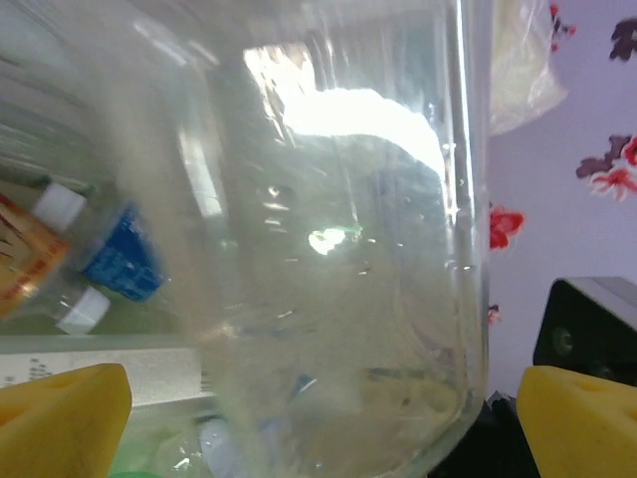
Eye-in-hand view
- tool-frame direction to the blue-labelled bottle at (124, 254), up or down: down
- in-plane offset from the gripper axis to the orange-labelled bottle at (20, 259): left 164 mm / down 39 mm
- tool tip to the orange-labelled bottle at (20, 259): 199 mm
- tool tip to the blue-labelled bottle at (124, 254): 205 mm
